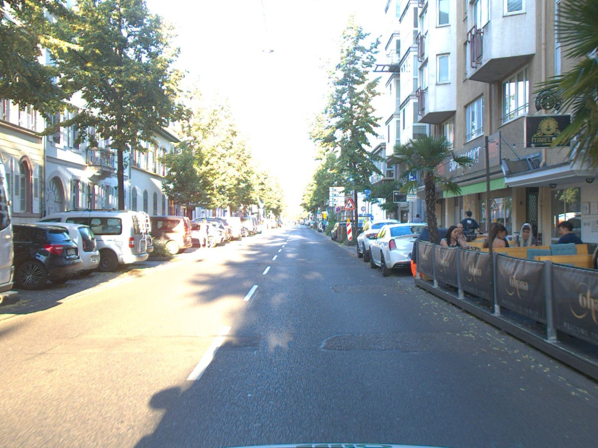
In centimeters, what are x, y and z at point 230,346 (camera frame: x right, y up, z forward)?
(-86, -148, 764)

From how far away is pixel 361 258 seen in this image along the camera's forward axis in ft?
85.1

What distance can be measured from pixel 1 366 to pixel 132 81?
16256mm

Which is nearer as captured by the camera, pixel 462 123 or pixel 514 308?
pixel 514 308

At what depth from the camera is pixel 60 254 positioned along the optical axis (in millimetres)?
13963

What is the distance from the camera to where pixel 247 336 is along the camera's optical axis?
26.9 ft

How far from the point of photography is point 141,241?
1929cm

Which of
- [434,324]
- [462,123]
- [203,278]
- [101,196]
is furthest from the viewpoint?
[101,196]

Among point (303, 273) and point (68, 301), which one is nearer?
point (68, 301)

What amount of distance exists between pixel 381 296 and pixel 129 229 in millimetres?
9498

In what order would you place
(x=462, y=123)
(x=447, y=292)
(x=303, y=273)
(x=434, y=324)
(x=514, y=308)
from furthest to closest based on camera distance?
(x=462, y=123) > (x=303, y=273) > (x=447, y=292) > (x=434, y=324) > (x=514, y=308)

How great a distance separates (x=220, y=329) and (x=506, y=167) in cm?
1295

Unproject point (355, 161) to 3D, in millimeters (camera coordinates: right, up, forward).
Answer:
(3561, 3798, 38144)

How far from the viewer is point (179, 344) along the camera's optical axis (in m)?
7.77

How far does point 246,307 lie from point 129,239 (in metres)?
9.00

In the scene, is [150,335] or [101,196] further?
[101,196]

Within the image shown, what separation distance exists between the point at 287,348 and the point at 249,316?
103 inches

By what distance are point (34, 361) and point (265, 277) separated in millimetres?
10051

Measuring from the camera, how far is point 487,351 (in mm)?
7221

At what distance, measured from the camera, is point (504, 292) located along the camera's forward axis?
8581 millimetres

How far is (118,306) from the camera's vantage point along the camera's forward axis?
11.3 metres

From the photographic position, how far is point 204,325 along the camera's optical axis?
30.1ft

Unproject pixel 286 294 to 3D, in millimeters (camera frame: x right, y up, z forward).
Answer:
(-266, -1440, 12993)
